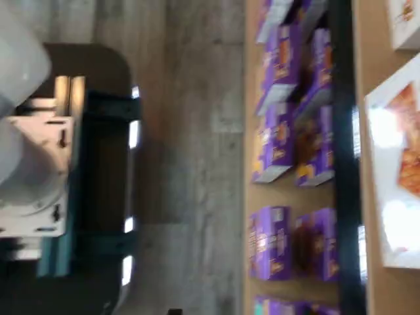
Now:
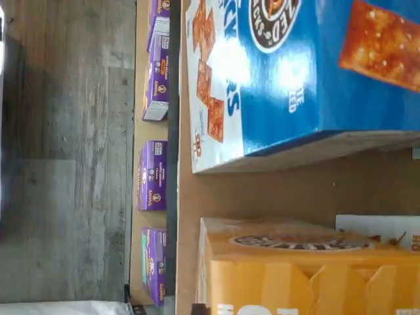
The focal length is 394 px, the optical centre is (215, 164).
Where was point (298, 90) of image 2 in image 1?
out of view
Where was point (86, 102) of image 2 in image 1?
[196, 167]
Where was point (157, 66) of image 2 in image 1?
[274, 133]
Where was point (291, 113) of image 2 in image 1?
out of view
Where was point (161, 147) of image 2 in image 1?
[282, 212]
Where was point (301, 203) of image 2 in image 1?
out of view
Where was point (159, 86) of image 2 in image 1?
[276, 152]
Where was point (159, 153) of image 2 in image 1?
[280, 219]
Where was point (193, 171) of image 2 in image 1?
[385, 265]
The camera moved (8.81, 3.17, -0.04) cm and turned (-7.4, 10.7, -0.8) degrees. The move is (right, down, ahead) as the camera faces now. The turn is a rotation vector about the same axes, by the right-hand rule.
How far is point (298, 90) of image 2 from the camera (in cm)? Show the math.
Same point in image 1: out of view, so can't triangulate
Estimated depth ~ 14.8 cm
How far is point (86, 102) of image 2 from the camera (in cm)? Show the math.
Same point in image 1: (196, 167)
Lens distortion: small
With the camera's turn undone = (196, 167) rotated by (7.4, -10.7, 0.8) degrees = (120, 114)
Disparity in x = 120 - 86 = 34 px
Pixels from centre = 120 - 215 = -95 px
Depth = (focal length * move right - pixels from centre * move ahead) / disparity = (394 * 8.81 - (-95) * (-0.04)) / 34 = (3471.14 - 3.8) / 34 = 3467.34 / 34 = 102.0 cm
